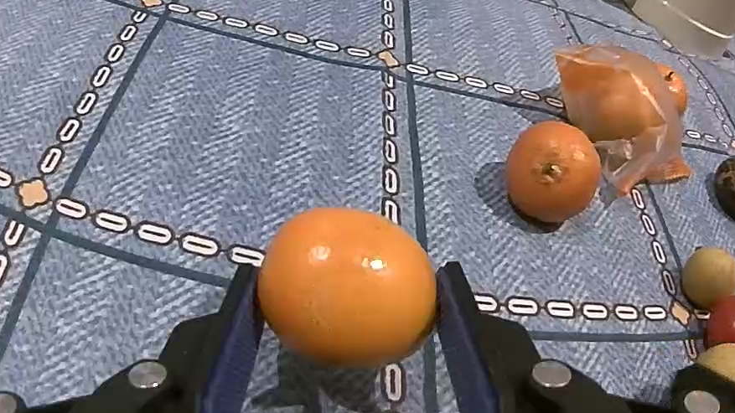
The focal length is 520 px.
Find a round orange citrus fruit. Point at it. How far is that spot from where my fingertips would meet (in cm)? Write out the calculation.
Where the fingertips would meet: pixel (347, 278), depth ≈ 13.1 cm
Round orange citrus fruit: pixel (343, 281), depth ≈ 10.2 cm
Forward = object depth − fingertip depth = 10.2 − 13.1 = -2.9 cm
Right of the fingertips ≈ -0.1 cm
Down from the fingertips ≈ -0.7 cm
Total distance = √(forward² + right² + down²) = √((-2.9)² + (-0.1)² + (-0.7)²) = 3.0 cm
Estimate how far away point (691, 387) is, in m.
0.117
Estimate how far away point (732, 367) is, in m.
0.120
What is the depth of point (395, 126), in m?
0.226
